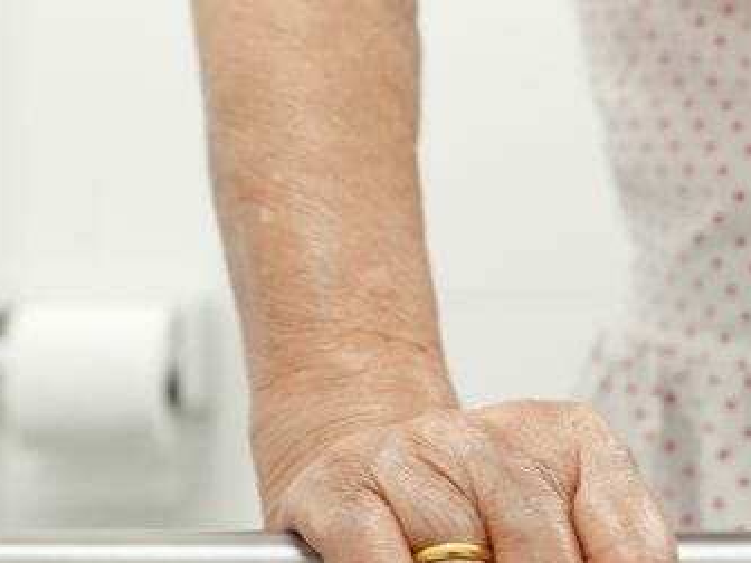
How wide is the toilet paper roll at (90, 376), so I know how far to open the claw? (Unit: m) 0.099
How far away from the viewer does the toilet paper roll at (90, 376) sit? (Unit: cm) 167.9
